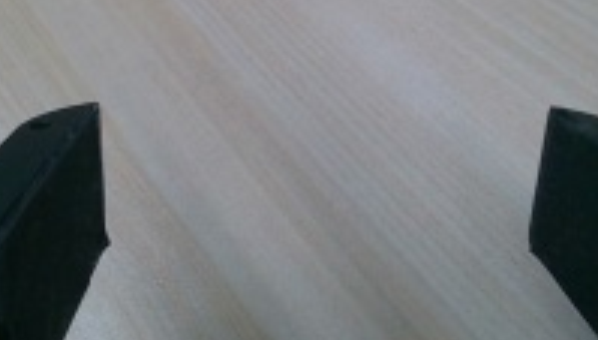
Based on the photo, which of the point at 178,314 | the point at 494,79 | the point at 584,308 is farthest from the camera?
the point at 494,79

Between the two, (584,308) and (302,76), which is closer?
(584,308)

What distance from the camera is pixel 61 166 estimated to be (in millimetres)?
79

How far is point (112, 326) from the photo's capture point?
0.135m

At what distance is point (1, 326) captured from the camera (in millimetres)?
65

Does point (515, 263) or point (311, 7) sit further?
point (311, 7)

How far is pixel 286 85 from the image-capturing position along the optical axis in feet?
0.531

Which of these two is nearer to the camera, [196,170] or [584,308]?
[584,308]

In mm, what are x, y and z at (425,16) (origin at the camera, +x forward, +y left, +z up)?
(171, -33, 41)

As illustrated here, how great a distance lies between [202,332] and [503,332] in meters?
0.059

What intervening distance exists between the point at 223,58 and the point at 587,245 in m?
0.103

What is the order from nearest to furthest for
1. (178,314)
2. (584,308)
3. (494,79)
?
(584,308) → (178,314) → (494,79)

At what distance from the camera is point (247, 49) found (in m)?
0.168

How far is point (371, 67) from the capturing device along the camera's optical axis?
16.4 centimetres

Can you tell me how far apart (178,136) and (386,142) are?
0.049 metres

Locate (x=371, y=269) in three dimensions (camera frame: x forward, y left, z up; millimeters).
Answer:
(140, -15, -20)

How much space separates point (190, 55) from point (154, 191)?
0.129ft

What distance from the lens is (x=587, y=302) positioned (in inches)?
3.60

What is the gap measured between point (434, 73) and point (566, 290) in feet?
0.256

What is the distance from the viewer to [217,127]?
0.157 meters

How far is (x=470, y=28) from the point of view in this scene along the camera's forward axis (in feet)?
0.554

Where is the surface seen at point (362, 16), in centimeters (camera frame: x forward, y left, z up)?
(17.2, -1.7, 4.1)

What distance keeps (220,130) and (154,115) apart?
1.7 cm
